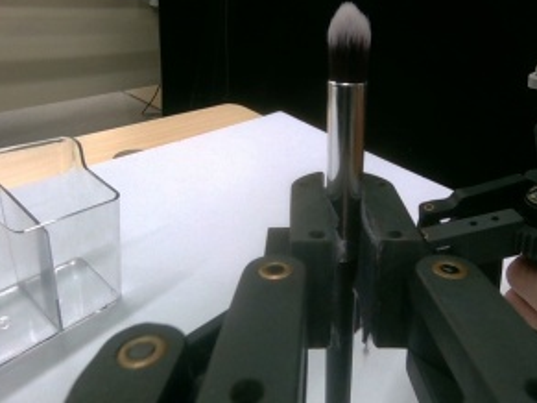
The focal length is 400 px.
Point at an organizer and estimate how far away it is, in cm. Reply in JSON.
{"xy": [17, 244], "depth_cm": 19.6}
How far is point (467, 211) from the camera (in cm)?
19.3
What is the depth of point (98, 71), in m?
1.562
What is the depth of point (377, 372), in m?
0.268
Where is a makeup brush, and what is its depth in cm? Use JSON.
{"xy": [346, 187], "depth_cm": 9.3}
